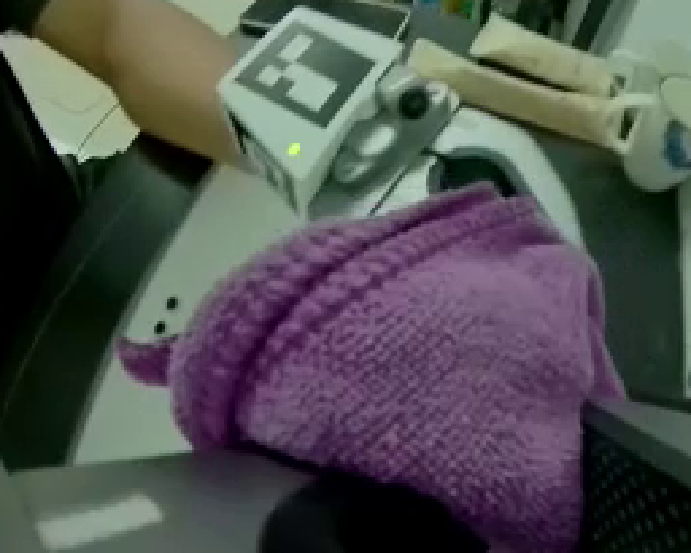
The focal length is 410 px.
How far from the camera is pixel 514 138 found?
195 mm

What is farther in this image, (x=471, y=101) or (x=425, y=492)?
(x=471, y=101)

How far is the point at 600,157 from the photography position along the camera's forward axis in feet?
1.044

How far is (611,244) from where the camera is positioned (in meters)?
0.286

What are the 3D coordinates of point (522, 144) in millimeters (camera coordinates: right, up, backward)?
(89, 69, -194)

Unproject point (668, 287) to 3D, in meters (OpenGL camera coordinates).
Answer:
(0.253, -0.021, -0.264)

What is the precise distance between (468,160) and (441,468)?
16.2 cm

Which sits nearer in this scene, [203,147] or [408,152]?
[408,152]

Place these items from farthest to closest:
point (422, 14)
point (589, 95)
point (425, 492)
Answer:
point (422, 14), point (589, 95), point (425, 492)

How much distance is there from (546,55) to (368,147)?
0.277 metres

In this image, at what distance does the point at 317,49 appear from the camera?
0.190m

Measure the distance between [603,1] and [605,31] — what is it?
0.082 meters

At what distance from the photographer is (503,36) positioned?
344 millimetres

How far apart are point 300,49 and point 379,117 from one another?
5.1cm

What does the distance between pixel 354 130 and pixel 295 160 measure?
37mm

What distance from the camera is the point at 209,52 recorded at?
0.291m

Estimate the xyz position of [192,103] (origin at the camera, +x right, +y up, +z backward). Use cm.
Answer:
(-11.4, 11.4, -29.2)

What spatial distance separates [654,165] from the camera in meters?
0.259

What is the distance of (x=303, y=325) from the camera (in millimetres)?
71

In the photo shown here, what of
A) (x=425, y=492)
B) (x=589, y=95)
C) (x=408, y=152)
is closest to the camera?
(x=425, y=492)

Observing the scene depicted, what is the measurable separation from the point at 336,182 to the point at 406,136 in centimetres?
4.0

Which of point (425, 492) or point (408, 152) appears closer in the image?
point (425, 492)

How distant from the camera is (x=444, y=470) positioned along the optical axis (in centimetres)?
7.5
